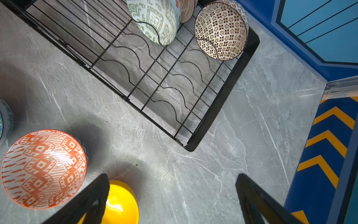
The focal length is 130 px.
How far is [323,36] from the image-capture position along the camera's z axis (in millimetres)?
344

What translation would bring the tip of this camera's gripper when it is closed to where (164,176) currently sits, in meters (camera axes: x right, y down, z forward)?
(-0.022, 0.095, 0.195)

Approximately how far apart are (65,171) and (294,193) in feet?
2.042

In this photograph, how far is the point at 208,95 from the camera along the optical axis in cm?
31.8

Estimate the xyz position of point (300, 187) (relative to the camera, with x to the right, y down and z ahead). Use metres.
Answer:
(0.391, 0.232, 0.391)

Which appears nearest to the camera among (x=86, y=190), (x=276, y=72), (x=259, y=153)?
(x=86, y=190)

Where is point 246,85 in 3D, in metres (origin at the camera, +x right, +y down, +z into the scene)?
(0.198, -0.059, 0.347)

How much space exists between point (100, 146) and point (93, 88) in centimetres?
11.6

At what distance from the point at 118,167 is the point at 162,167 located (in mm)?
96

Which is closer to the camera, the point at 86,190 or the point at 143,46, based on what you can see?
the point at 86,190

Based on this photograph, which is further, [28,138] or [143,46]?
[143,46]

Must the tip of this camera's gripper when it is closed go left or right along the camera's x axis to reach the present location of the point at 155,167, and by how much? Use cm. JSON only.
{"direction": "left", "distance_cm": 4.2}

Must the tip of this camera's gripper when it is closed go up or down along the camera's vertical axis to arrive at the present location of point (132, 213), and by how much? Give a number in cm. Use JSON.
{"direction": "down", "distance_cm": 12.8}

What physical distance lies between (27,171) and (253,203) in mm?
335

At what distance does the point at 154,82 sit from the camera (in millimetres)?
294

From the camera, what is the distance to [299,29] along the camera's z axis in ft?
1.181

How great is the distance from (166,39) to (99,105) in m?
0.196

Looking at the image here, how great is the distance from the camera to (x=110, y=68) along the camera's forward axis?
10.94 inches

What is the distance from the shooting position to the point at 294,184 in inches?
16.04

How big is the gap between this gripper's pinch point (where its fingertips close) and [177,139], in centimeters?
20.3

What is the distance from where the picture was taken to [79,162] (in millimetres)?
246

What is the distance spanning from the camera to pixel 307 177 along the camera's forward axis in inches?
15.26

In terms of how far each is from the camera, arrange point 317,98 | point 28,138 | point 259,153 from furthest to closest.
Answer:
point 317,98 → point 259,153 → point 28,138

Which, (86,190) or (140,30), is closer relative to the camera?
(86,190)

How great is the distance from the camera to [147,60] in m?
0.294

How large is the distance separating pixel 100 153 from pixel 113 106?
0.096 m

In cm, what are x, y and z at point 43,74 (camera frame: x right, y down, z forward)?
(-26.4, -6.4, 25.4)
